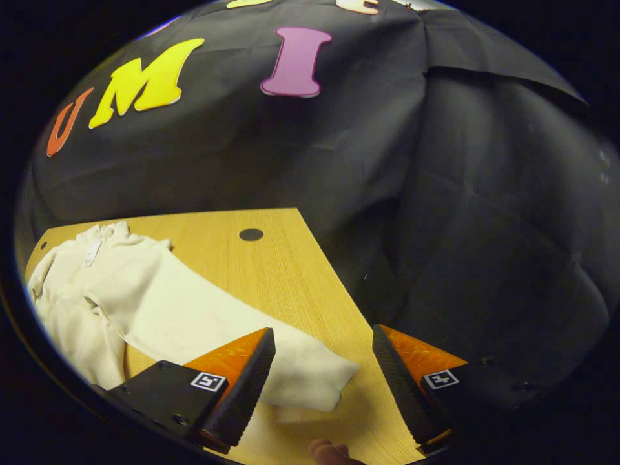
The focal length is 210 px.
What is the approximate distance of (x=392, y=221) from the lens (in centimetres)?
61.4

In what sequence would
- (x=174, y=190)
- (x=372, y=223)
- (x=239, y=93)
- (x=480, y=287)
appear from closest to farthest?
(x=480, y=287) < (x=239, y=93) < (x=174, y=190) < (x=372, y=223)

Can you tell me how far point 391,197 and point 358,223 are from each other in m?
0.139

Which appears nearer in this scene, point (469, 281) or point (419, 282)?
point (469, 281)

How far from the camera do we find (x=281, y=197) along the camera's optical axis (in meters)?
0.576

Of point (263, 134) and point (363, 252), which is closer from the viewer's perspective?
point (263, 134)

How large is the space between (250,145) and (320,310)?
1.505ft

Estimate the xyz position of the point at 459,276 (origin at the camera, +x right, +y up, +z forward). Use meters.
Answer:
(0.340, -0.114, 0.371)

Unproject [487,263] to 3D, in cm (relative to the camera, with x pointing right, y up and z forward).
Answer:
(37.0, -7.1, 30.7)

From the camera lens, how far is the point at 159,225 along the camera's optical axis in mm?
432

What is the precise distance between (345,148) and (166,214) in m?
0.556

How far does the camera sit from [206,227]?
436 millimetres

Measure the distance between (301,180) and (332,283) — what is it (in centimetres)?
36.1

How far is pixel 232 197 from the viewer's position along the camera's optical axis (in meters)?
0.540

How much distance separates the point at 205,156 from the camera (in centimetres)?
44.9

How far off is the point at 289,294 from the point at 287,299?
11 millimetres

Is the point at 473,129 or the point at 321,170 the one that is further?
the point at 321,170

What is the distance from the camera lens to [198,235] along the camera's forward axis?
40.6cm

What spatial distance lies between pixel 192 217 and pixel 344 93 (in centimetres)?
55.5

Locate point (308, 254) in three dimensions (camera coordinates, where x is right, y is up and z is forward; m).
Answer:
(-0.003, -0.047, 0.378)

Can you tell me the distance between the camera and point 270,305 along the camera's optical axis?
0.862ft

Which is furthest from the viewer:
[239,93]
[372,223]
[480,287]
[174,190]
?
[372,223]

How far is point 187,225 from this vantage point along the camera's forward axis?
0.439 metres
